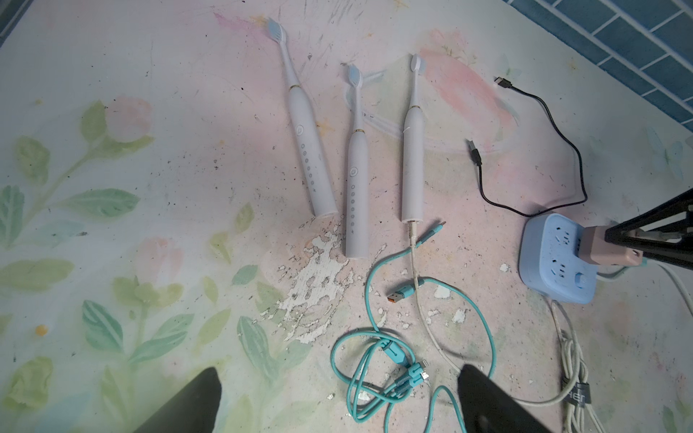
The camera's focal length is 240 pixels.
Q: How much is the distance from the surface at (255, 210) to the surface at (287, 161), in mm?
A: 62
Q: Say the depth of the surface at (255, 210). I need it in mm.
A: 249
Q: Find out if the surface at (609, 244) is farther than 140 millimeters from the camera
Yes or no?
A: Yes
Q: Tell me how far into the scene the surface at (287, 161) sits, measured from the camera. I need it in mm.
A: 266
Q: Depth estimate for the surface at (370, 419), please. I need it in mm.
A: 250
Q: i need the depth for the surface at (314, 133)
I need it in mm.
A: 253
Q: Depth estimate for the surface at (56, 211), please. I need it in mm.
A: 208
